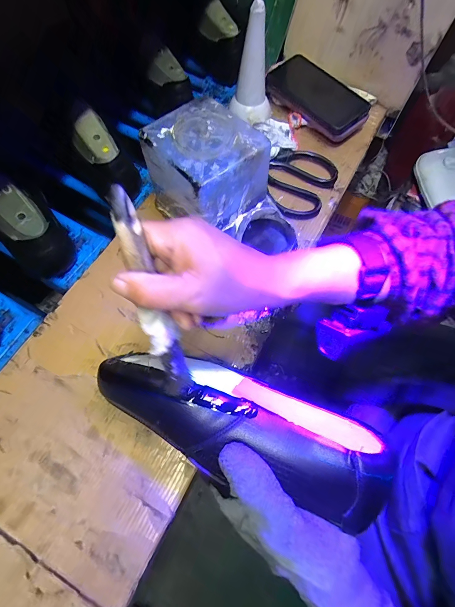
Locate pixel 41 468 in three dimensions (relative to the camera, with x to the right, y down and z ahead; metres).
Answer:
(-0.185, 0.164, 0.297)

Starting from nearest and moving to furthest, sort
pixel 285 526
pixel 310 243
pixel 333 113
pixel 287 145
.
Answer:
pixel 285 526 < pixel 310 243 < pixel 287 145 < pixel 333 113

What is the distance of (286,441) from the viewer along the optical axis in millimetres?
226

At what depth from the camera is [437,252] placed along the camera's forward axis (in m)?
0.24

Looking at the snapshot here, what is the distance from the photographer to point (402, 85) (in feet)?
1.56

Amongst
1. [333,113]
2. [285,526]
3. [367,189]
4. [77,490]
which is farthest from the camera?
[367,189]

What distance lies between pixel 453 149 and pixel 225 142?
63.3 cm

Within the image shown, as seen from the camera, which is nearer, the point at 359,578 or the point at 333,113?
the point at 359,578

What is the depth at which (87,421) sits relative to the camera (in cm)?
31.3

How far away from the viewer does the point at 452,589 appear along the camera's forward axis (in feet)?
0.75

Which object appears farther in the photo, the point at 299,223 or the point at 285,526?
the point at 299,223

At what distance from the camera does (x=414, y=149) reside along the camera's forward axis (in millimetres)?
1022

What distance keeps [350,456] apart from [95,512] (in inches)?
9.43

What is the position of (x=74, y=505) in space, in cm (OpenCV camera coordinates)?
(-14.5, 19.1, 28.3)

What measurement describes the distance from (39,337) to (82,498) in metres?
0.18

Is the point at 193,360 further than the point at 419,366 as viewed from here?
No

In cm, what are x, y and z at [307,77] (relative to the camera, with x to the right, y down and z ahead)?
(12.9, -36.2, 48.0)

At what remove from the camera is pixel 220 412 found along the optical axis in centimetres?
23.6

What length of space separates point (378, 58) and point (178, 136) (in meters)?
0.37

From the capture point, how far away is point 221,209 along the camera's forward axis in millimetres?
325

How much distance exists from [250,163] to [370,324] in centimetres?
19.5

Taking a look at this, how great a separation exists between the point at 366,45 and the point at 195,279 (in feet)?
1.65

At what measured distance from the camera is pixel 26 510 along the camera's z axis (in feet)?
0.93
